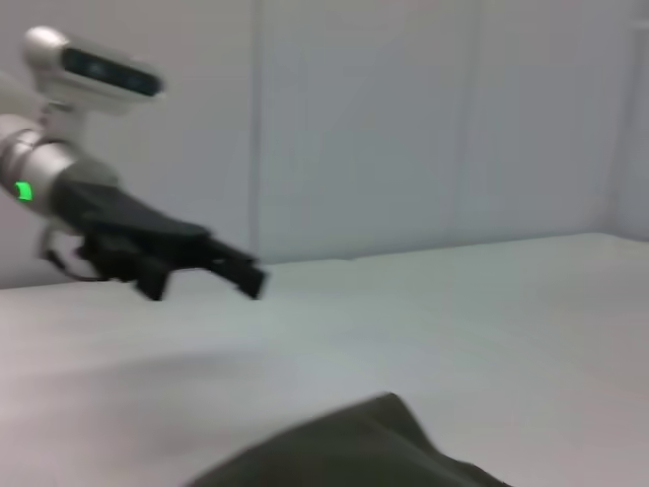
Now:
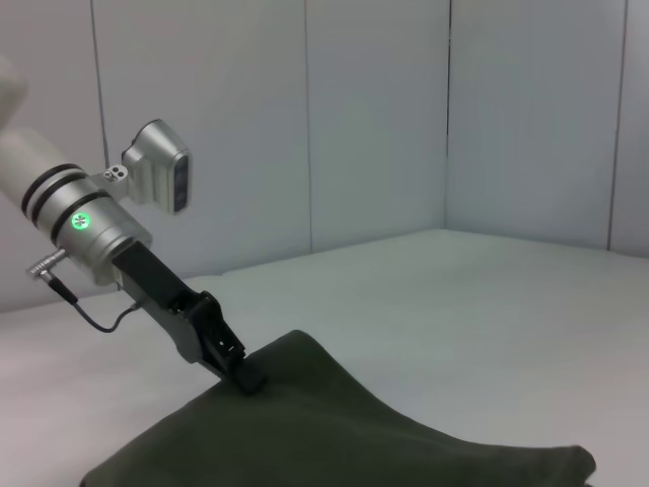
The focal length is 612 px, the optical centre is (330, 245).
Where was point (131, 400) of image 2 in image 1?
[247, 388]
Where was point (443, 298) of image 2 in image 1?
[602, 318]
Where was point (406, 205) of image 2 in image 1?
[564, 203]
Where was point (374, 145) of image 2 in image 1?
[535, 134]
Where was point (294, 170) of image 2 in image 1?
[442, 156]
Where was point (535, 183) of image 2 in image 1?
out of view
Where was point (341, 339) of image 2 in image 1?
[476, 352]
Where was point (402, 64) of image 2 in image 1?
[578, 45]
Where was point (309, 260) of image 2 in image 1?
[448, 254]
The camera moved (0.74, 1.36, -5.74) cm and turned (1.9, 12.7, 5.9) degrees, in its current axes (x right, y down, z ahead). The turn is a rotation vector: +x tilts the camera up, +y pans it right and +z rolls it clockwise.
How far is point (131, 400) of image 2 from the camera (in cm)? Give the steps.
Same point in image 1: (247, 388)
Lens distortion: small
With the camera's turn undone = (247, 388) rotated by (-1.9, -12.7, -5.9) degrees = (119, 434)
Shift in y = 434 − 400 = 34 px
Pixels from centre = 434 − 245 = 189 px
Depth = (focal length × move down − pixels from centre × move ahead) / shift = (612 × 1.36 − 189 × (-5.74)) / 34 = (832.32 − (-1084.86)) / 34 = 1917.18 / 34 = 56.4 cm
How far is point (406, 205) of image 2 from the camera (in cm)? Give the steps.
Same point in image 1: (564, 203)
Lens distortion: small
With the camera's turn undone = (564, 203) rotated by (-1.9, -12.7, -5.9) degrees = (414, 209)
Shift in x = 414 − 406 = 8 px, too small to triangulate
Estimated depth ≈ 136.1 cm
